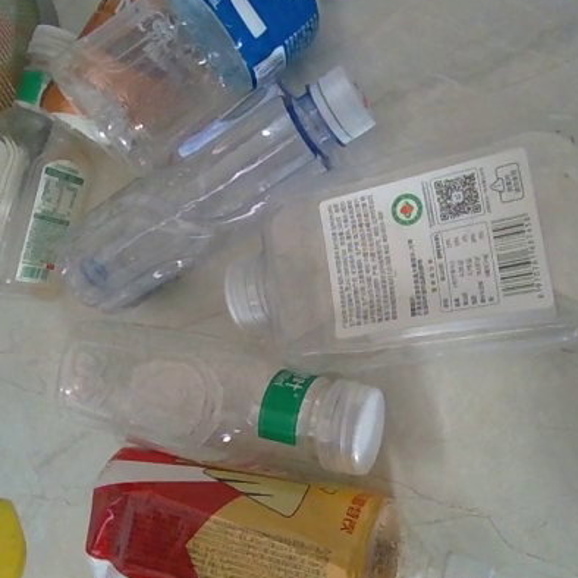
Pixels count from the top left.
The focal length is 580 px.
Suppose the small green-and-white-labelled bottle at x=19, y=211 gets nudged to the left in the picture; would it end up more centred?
no
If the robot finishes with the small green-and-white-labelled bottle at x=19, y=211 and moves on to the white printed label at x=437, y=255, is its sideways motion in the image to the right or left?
right
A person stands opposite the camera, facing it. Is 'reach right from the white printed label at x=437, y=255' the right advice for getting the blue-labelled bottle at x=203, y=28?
yes
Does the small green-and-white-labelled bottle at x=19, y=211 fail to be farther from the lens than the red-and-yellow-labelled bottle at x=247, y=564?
no
